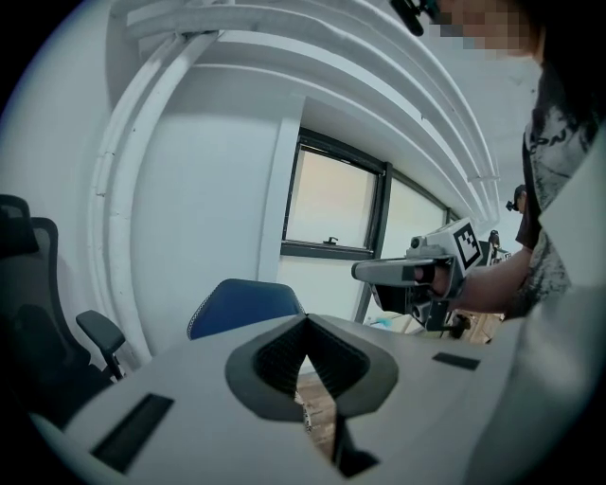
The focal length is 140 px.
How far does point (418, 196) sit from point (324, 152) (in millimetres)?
1331

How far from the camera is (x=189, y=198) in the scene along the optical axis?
54.2cm

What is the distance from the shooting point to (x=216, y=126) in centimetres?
52.2

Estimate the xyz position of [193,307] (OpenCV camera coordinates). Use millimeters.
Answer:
(-574, 340, 603)

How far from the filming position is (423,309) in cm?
16.0

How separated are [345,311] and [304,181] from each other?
4.047 ft

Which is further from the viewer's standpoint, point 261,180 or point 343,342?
point 261,180

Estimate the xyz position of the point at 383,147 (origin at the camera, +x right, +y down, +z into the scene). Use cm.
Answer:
(64.5, -77.4, 94.5)

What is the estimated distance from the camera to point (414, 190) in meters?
1.400

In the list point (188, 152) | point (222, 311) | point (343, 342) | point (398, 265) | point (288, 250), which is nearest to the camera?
point (343, 342)

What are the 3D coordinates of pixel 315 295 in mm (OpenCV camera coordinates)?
(105, 445, 1165)

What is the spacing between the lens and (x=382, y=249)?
1216 mm

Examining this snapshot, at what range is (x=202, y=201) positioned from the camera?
562 millimetres

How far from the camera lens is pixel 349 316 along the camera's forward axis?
4.342ft

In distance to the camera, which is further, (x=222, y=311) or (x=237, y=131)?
(x=237, y=131)

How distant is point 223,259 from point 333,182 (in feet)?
3.185

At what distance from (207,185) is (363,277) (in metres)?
0.714

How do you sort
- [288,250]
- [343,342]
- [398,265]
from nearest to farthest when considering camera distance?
1. [343,342]
2. [398,265]
3. [288,250]

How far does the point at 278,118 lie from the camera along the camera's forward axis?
23.70 inches

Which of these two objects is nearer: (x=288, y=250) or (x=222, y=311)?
(x=222, y=311)

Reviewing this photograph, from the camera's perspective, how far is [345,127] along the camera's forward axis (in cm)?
82.6

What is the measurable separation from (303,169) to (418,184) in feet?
4.682

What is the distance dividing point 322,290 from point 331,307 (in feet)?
0.729
